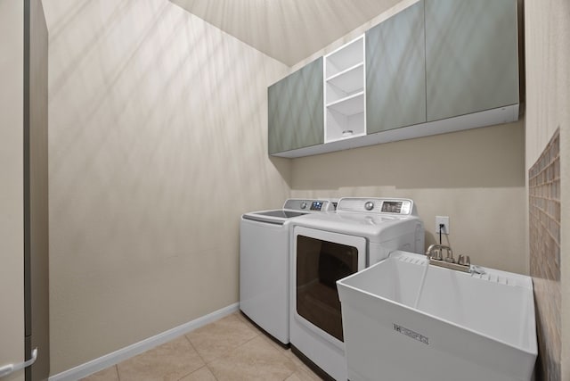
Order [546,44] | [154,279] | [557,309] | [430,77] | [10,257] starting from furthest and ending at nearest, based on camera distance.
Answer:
[154,279] → [430,77] → [10,257] → [546,44] → [557,309]

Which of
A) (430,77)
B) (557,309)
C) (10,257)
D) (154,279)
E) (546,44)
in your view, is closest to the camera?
(557,309)

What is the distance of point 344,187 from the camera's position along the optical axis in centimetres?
210

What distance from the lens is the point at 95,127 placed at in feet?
4.69

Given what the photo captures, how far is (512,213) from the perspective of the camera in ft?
4.19

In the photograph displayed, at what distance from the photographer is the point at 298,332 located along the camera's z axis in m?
1.51

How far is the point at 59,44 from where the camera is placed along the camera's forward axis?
1309 mm

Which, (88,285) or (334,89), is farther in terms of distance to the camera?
(334,89)

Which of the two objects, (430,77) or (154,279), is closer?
(430,77)

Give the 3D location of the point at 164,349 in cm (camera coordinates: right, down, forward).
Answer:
(-88, 116, 162)

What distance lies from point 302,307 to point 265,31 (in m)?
2.29

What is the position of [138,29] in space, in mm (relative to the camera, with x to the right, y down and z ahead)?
(-1049, -1148, 1587)

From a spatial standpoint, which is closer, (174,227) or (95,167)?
(95,167)

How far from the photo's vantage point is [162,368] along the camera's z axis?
4.77ft

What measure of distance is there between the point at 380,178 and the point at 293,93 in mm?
1110

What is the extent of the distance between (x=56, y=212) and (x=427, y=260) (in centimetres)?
206

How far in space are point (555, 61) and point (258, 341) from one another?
203 cm

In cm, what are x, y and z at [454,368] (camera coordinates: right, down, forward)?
(43, 45, 56)

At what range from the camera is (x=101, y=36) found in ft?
4.75

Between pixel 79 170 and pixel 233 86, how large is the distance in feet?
4.48

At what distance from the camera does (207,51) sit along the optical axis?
1922 millimetres

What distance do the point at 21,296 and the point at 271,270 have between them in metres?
1.26

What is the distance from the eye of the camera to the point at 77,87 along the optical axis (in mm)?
1368
